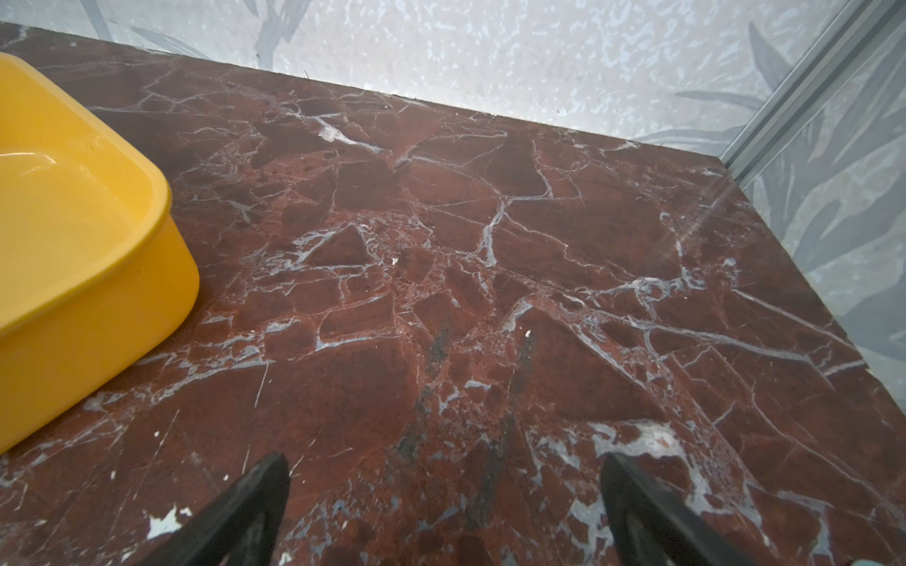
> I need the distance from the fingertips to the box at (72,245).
approx. 26 centimeters
